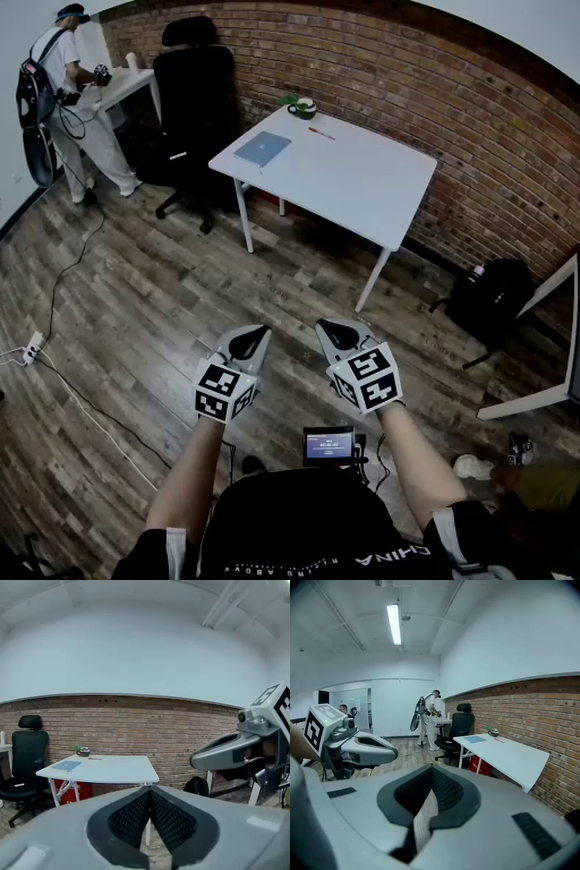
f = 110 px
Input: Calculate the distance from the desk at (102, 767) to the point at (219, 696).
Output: 1.58 m
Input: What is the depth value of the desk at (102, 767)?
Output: 0.77 m
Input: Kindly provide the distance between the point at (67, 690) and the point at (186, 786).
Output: 1.91 m
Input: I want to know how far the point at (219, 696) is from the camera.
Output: 1.29 m
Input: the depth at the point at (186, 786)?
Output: 1.28 m
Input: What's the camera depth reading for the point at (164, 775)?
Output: 1.30 m
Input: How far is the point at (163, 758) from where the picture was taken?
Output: 1.31 m
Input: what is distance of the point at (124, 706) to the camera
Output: 1.31 m
